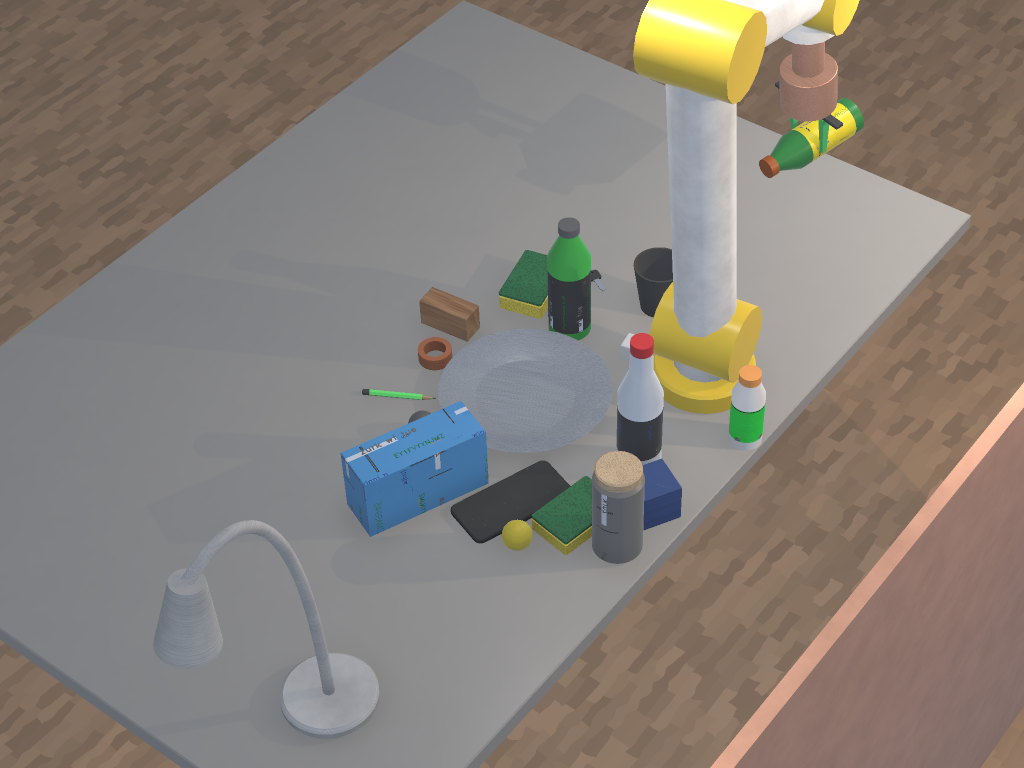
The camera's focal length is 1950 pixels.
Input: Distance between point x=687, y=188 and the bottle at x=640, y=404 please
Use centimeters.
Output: 29 centimeters
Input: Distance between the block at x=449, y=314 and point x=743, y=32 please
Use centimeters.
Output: 74 centimeters
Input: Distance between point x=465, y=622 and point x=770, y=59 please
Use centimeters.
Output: 255 centimeters
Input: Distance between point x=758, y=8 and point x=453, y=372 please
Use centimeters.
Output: 70 centimeters
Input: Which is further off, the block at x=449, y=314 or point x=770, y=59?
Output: point x=770, y=59
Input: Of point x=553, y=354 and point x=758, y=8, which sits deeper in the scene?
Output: point x=553, y=354
